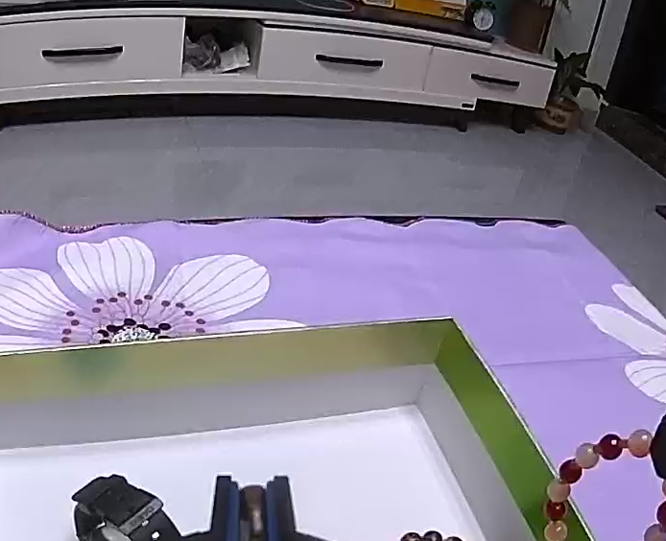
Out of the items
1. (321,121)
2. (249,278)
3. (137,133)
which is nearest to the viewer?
(249,278)

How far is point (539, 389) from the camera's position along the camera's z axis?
40.7 cm

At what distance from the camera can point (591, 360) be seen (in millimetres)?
448

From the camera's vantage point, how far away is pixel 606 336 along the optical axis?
48.2cm

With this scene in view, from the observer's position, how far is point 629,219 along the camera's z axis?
191.3cm

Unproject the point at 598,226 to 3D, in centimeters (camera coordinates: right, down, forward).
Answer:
(87.0, -16.0, 179.2)

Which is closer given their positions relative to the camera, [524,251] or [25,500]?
[25,500]

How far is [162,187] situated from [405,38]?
3.246 ft

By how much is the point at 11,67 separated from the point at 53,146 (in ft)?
0.911

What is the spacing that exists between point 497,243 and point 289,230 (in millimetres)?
210

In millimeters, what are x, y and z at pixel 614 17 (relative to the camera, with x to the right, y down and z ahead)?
(1386, -1240, 2436)

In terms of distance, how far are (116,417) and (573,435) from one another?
0.978 feet

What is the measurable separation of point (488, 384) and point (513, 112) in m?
2.260

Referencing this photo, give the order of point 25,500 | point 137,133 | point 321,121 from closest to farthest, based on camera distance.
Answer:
point 25,500, point 137,133, point 321,121

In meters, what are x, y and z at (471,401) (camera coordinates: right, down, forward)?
(0.076, 0.069, 0.309)

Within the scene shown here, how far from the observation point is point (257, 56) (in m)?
1.753

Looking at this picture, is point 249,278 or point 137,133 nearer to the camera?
point 249,278

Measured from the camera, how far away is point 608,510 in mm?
325

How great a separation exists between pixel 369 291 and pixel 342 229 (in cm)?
8.8

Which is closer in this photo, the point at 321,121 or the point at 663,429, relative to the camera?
the point at 663,429

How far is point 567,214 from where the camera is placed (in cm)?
180.0

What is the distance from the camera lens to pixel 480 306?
1.564 ft

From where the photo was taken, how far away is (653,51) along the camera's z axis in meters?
2.564
